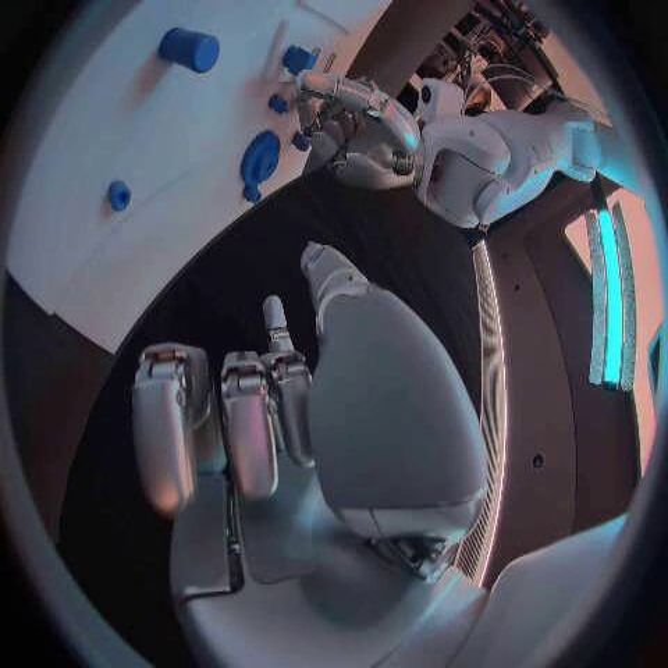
Does the gap between the lens and the point at (176, 227) exceed 7 cm? True or false? true
Estimate depth: the point at (277, 131). Tell me briefly. The point at (277, 131) sits about 17.7 cm away.
Need depth of the point at (473, 351) from the camera. Tell me briefly. That's 123.6 cm.
I'd like to know which is nearer the camera: the point at (215, 156) or the point at (221, 192). Tell me briefly. The closer one is the point at (215, 156).
Camera-to-point at (459, 302) range? Tell me briefly. Depth: 131.8 cm.
Estimate how far the point at (176, 227) lies from the point at (473, 351) in the physical scene. Tell me briefly. About 171.7 cm apart.
